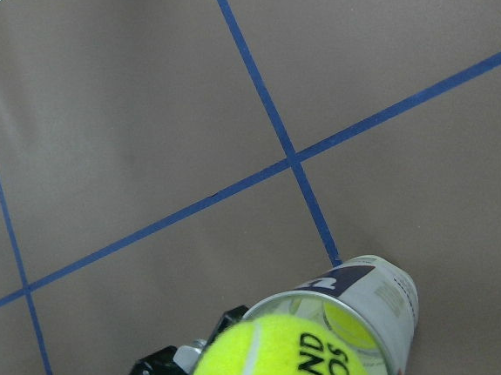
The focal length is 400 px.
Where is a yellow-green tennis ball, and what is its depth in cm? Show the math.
Position in the image: (274, 357)
Endpoints: (201, 357), (356, 357)
Apparent span = 356 − 201 = 155 px
Physical span ≈ 5.0 cm
Distance from the camera = focal length × physical span / apparent span = 400 × 5.0 / 155 = 12.9 cm
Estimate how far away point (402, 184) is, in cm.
35.6
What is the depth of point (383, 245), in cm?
36.0
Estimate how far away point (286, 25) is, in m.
0.40
